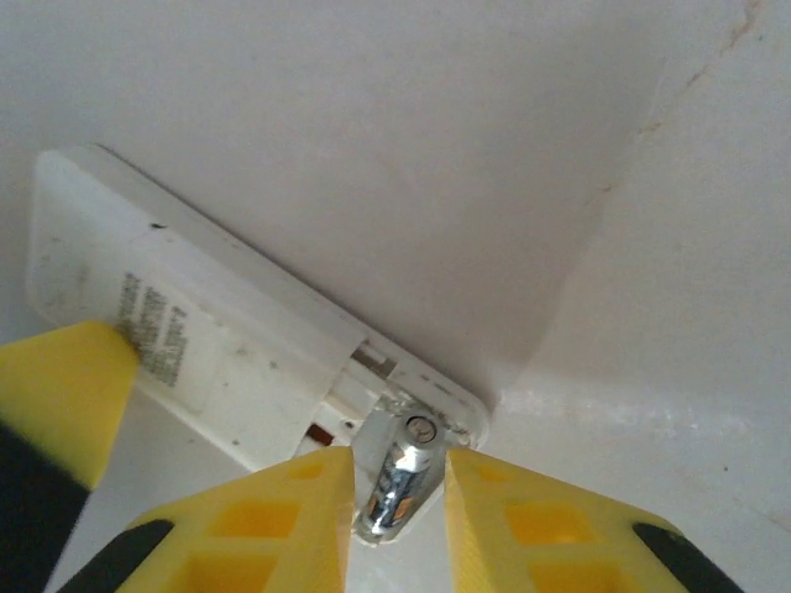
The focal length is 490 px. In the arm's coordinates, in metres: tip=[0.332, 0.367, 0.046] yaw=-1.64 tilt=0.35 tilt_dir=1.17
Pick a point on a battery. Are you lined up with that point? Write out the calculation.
Battery: pixel (402, 486)
Where the gripper would land: (419, 431)
Offset right in the picture ~ -0.003 m
Offset up in the picture ~ -0.015 m
Picture right, in the arm's axes = (cos(yaw), sin(yaw)) = (cos(-1.64), sin(-1.64)) = (-0.069, -0.998)
Picture up, in the arm's axes = (-sin(yaw), cos(yaw)) = (0.998, -0.069)
Move = offset right * picture right + offset up * picture up = -0.003 * (-0.069, -0.998) + (-0.015) * (0.998, -0.069) = (-0.015, 0.004) m
New position = tip + move = (0.332, 0.367) + (-0.015, 0.004) = (0.317, 0.371) m
Length of the move = sqrt((-0.015)**2 + 0.004**2) = 0.016 m
Lined up (within 0.02 m)? 0.016 < 0.02, so yes
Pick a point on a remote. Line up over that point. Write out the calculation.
Remote: pixel (236, 347)
Where the gripper would land: (419, 431)
Offset right in the picture ~ -0.043 m
Offset up in the picture ~ 0.014 m
Picture right, in the arm's axes = (cos(yaw), sin(yaw)) = (cos(-1.64), sin(-1.64)) = (-0.069, -0.998)
Picture up, in the arm's axes = (-sin(yaw), cos(yaw)) = (0.998, -0.069)
Move = offset right * picture right + offset up * picture up = -0.043 * (-0.069, -0.998) + 0.014 * (0.998, -0.069) = (0.017, 0.042) m
New position = tip + move = (0.332, 0.367) + (0.017, 0.042) = (0.349, 0.409) m
Length of the move = sqrt(0.017**2 + 0.042**2) = 0.045 m
Already lined up (within 0.02 m)? 0.045 >= 0.02, so no
